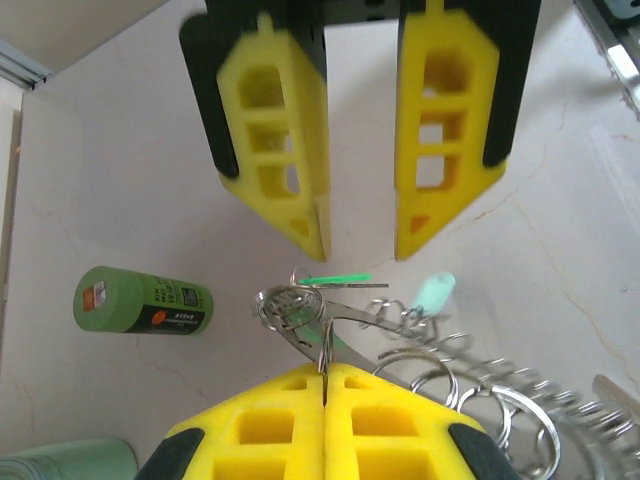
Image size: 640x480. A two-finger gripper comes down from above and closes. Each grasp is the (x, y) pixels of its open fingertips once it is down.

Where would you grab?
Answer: [[119, 347], [138, 259]]

